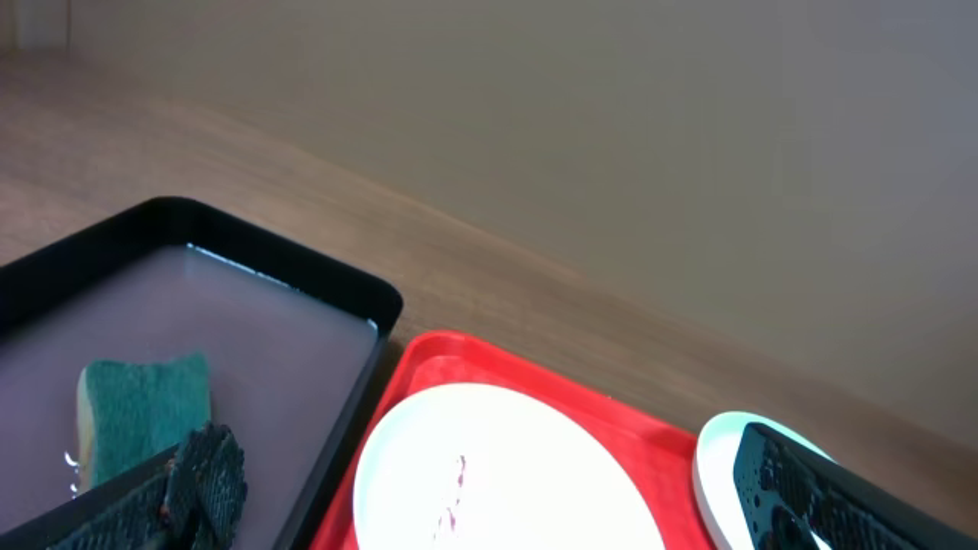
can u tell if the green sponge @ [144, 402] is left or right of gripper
Going by the photo, left.
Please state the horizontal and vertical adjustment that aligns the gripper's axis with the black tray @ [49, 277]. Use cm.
Shift 24.4 cm to the left and 4.8 cm down.
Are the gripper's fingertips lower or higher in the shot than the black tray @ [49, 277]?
The gripper's fingertips are lower in the shot.
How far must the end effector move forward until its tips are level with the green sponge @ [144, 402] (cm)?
Approximately 10.7 cm.
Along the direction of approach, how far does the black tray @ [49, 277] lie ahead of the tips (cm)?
Approx. 17.3 cm.
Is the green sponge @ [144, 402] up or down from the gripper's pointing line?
The gripper should go down.
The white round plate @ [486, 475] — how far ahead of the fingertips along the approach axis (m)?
Roughly 0.150 m ahead of the tips.
